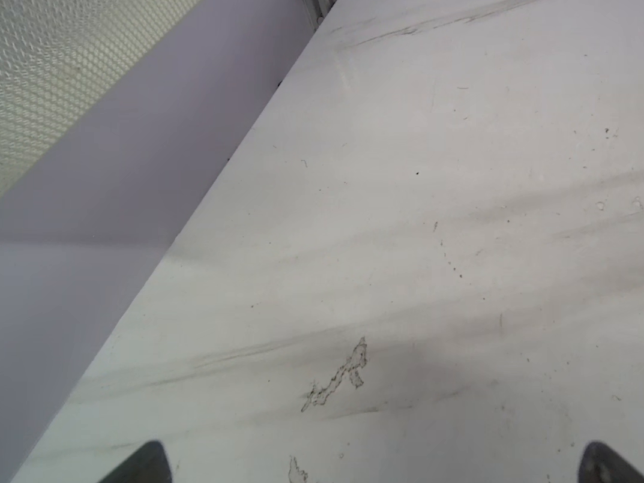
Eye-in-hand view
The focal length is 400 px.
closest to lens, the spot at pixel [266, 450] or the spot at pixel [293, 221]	the spot at pixel [266, 450]
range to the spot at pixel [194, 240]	33.3 centimetres
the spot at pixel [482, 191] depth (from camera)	25.5 centimetres
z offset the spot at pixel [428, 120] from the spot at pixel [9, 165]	14.5 centimetres
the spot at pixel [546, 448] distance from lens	16.5 centimetres
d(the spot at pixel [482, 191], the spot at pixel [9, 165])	23.7 centimetres
